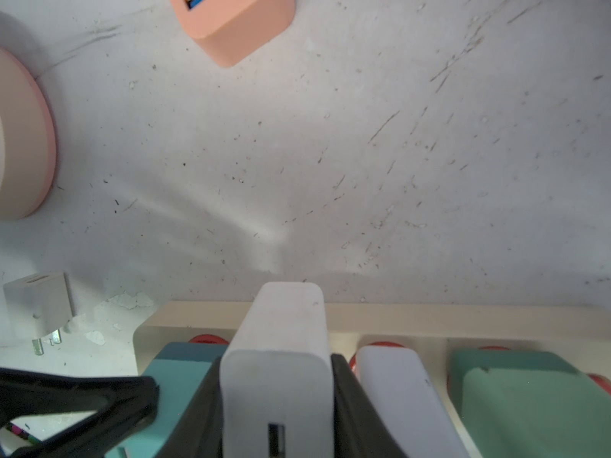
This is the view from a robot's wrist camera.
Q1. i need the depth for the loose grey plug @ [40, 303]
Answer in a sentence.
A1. The image puts the loose grey plug @ [40, 303] at a depth of 14.8 cm.

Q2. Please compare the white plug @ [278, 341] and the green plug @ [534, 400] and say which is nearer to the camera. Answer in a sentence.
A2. Comparing how far the white plug @ [278, 341] and the green plug @ [534, 400] are from the camera, the nearer is the white plug.

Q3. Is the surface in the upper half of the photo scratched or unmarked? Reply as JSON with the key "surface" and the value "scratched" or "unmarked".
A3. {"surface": "scratched"}

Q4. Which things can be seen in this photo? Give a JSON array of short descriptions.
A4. ["orange block-shaped object", "round pink and cream object", "loose white plug with metal prongs", "beige strip with red rings", "teal block-shaped object", "white block-shaped objects", "green block-shaped object", "black gripper parts"]

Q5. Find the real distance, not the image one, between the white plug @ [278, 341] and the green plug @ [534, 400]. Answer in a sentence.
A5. In the real scene, the white plug @ [278, 341] and the green plug @ [534, 400] are separated by 9.7 cm, point to point.

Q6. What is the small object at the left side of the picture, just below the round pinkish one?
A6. a white plug with metal prongs

